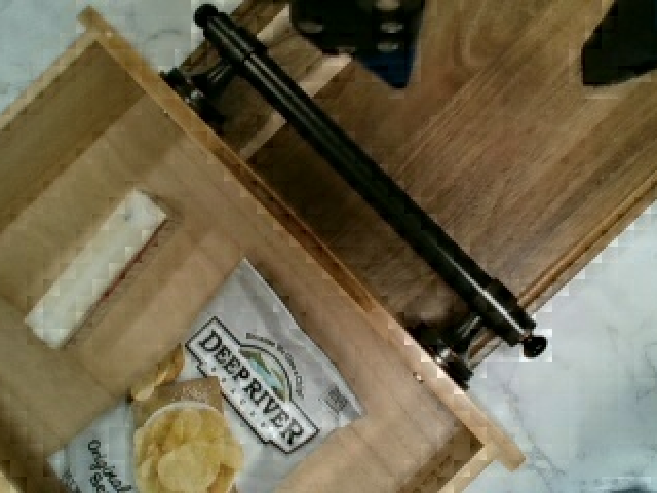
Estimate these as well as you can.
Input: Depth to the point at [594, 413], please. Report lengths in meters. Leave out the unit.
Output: 0.427
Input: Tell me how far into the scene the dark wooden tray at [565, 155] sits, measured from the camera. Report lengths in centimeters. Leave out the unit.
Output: 43.5
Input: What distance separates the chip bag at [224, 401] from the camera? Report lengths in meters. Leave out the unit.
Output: 0.406
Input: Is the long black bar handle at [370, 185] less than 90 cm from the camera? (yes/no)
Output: Yes.
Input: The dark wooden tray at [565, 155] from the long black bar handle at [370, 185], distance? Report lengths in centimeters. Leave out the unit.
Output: 15.2
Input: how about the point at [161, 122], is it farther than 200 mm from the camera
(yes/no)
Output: Yes.
